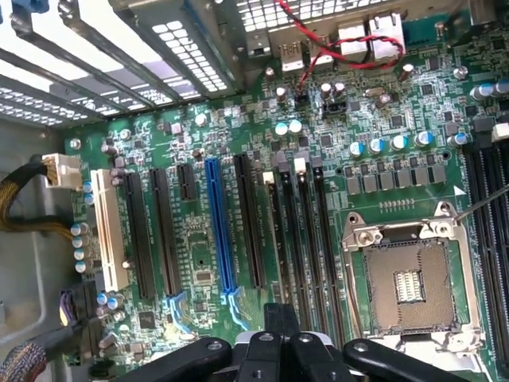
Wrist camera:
width of the empty CPU socket at column 406, row 278?
1. 4.9 centimeters
2. 2.5 centimeters
1
